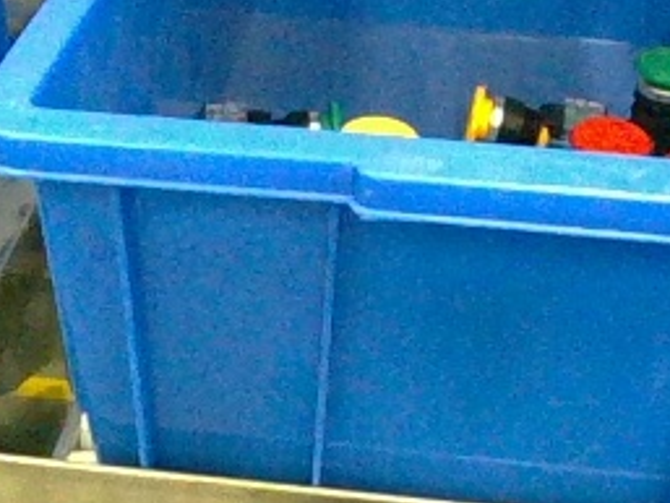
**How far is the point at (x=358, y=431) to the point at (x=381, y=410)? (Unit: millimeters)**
Around 14 mm.

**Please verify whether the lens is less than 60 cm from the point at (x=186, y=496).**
Yes

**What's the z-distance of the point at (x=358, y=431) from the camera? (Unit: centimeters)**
Maybe 38.0 cm.

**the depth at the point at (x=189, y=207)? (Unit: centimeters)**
Somewhere near 32.3 cm.

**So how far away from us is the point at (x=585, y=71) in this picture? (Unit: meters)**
The camera is 0.733 m from the point at (x=585, y=71).

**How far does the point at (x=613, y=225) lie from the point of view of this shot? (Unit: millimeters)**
Roughly 294 mm.

